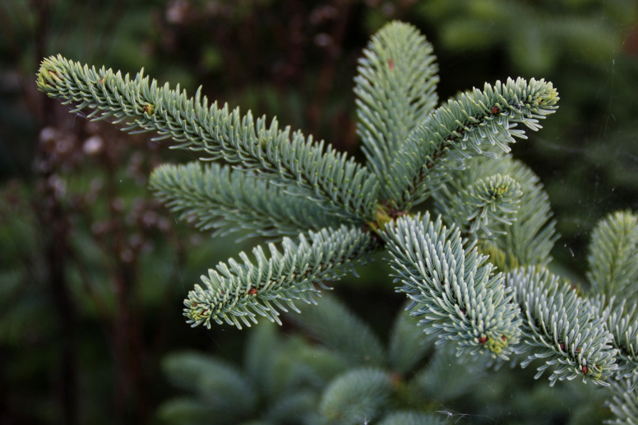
How wide does the hand have to open to take the needle-covered branch at (x=275, y=277)? Answer in a sentence.
=> I'd say 1.0 inches.
How far back from the lens is the fir tree sprig at (x=217, y=134)? Answer in a sentence.
=> I'd say 10.5 inches.
What is the longest measurement of the fir tree sprig at (x=217, y=134)? Answer in a sentence.
=> My estimate is 5.6 inches.
Estimate, in the real 3D scene, the distance from the fir tree sprig at (x=217, y=134) to the needle-covered branch at (x=275, y=277). Tell me briefly.
=> About 2.4 inches, straight-line.
